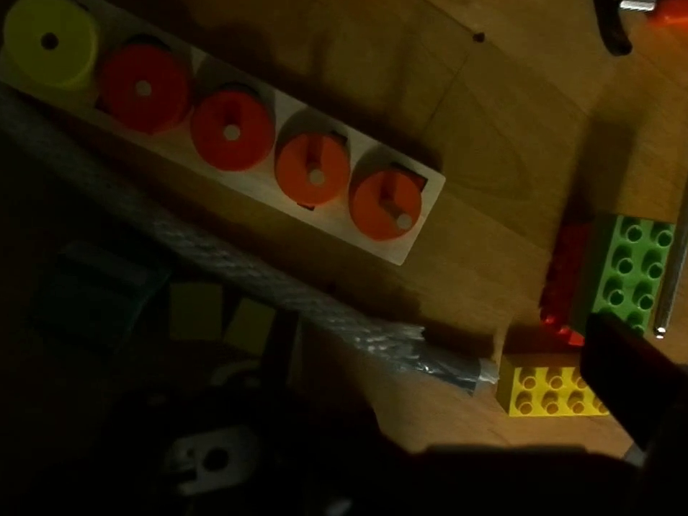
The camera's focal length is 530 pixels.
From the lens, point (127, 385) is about 295 mm away.
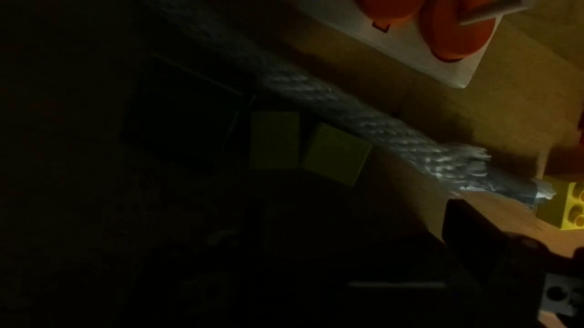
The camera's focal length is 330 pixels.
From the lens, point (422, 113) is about 202 mm away.
